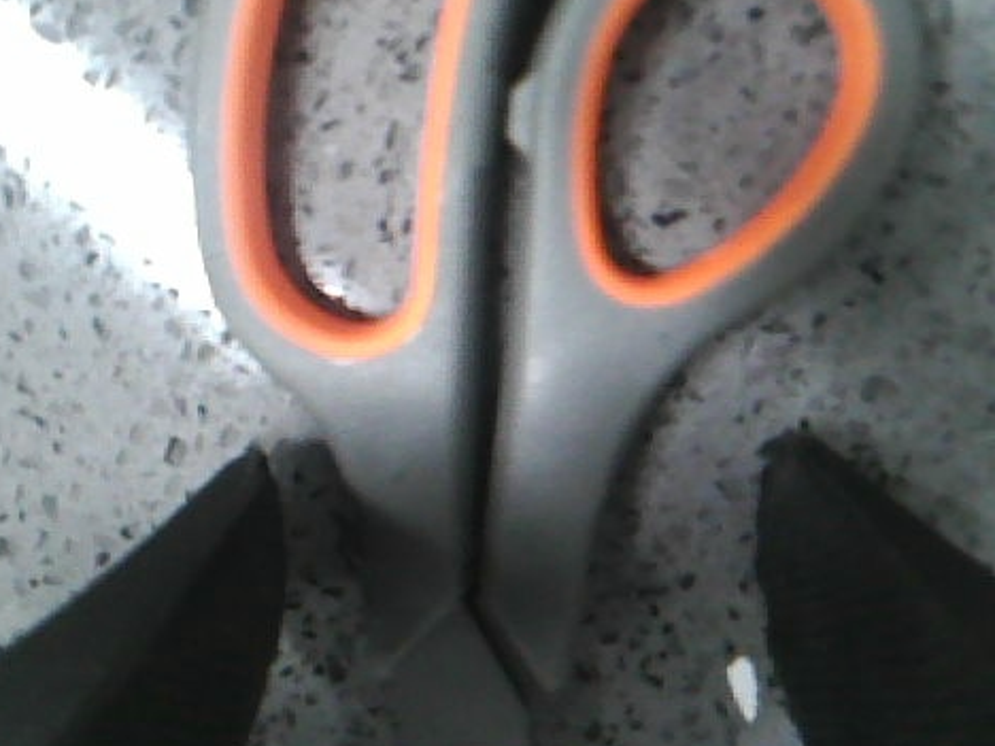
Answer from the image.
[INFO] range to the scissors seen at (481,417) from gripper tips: 1.3 cm
